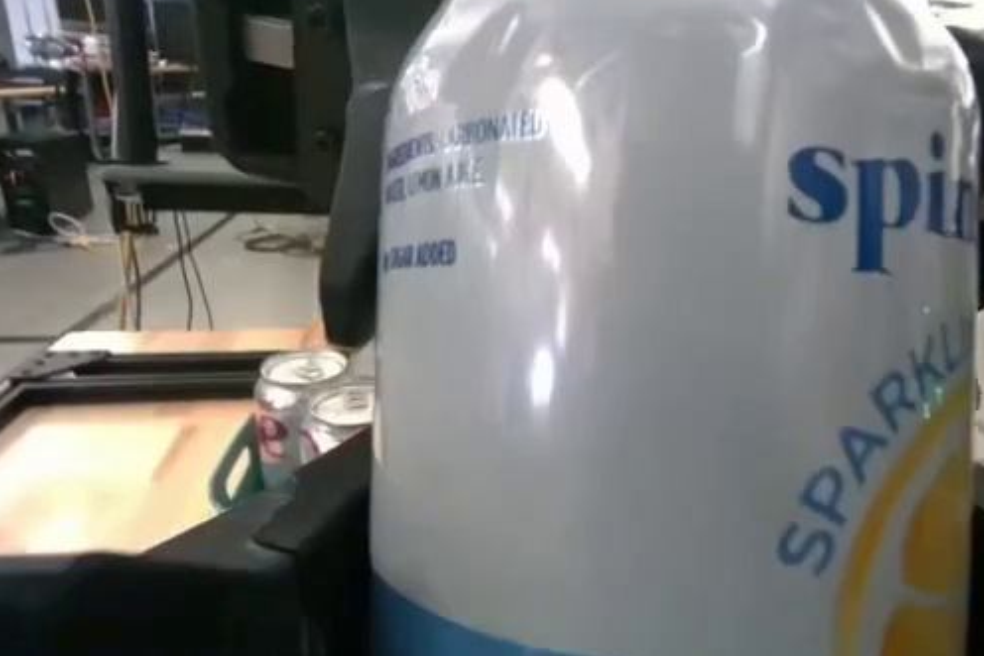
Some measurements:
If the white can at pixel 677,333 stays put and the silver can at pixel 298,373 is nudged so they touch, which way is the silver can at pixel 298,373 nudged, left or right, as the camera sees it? right
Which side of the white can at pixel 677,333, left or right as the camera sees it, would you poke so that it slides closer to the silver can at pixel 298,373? right
